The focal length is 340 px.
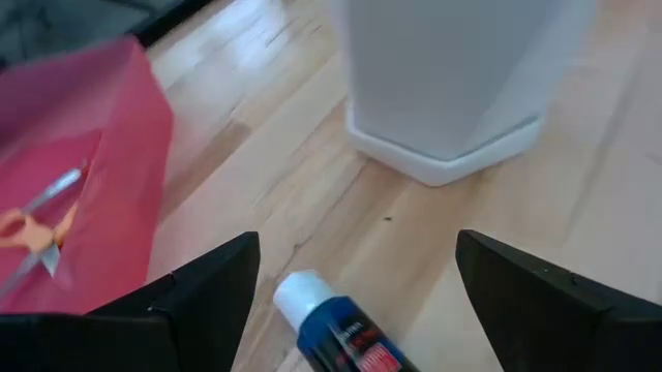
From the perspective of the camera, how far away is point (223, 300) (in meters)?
0.077

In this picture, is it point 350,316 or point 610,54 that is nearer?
point 350,316

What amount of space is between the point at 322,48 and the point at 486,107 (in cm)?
21.3

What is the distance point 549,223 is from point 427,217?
66 mm

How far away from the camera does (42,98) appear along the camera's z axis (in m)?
0.285

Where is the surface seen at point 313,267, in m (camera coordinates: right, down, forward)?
(-0.011, 0.045, 0.196)

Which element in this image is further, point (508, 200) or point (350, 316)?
point (508, 200)

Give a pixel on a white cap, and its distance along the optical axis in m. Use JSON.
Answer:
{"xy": [300, 291], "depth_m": 0.159}

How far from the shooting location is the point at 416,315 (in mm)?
170

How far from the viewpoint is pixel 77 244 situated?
17.0cm

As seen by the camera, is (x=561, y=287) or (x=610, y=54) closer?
(x=561, y=287)

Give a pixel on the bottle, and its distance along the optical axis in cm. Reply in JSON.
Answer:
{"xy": [339, 333], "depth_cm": 14.0}

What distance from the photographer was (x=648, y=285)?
159mm

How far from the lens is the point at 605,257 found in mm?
170

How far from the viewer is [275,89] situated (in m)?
0.301

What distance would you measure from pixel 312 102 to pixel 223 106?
8.3 cm

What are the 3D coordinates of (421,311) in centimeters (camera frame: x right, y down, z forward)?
(4.5, 6.3, 17.1)

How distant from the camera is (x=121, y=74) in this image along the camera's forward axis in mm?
276

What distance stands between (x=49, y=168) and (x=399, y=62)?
0.318 metres
